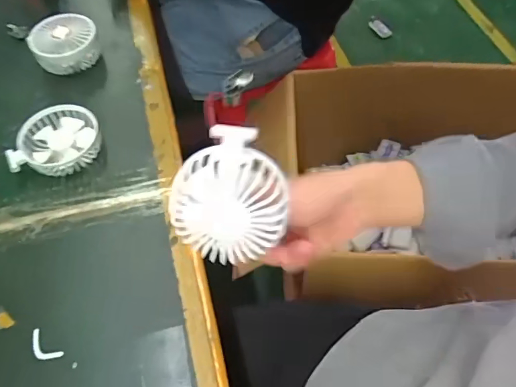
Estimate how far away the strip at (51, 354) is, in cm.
38.2
